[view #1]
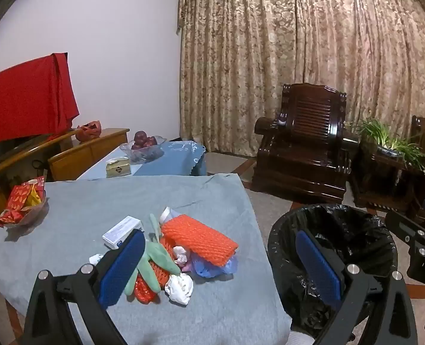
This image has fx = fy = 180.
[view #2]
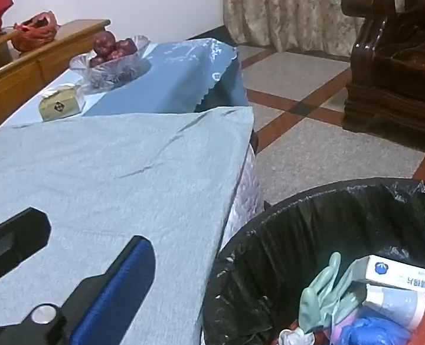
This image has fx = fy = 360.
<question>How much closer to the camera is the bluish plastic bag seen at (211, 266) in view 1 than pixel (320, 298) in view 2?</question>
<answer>12.1 cm</answer>
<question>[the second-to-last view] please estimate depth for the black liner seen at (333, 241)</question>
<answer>Approx. 44.9 cm</answer>
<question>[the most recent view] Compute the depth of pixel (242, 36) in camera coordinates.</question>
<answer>Approx. 273.7 cm</answer>
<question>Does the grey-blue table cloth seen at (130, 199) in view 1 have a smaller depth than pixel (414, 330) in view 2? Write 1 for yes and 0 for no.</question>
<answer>0</answer>
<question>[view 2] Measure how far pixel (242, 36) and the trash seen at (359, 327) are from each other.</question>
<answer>Approx. 268.1 cm</answer>
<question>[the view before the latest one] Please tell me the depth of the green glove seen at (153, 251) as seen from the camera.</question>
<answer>Approx. 30.1 cm</answer>
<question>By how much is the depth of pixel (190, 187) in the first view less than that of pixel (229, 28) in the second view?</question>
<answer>213.0 cm</answer>
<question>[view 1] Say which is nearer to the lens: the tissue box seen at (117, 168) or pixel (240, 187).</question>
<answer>Pixel (240, 187)</answer>
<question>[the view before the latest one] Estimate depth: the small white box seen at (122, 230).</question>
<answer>Approx. 40.2 cm</answer>
